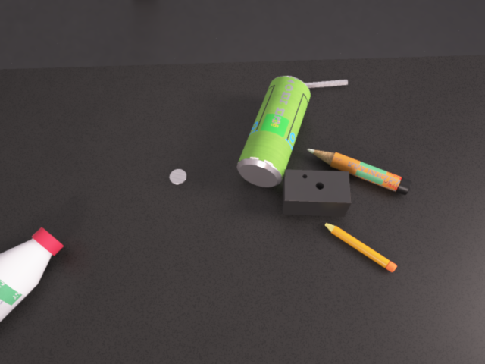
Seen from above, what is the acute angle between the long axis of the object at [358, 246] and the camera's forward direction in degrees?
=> 50
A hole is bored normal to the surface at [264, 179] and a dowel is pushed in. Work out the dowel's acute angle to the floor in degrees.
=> 0
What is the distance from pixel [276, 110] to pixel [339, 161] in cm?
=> 9
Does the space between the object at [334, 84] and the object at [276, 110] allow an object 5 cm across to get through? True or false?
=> false
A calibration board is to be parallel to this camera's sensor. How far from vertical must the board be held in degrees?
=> 61
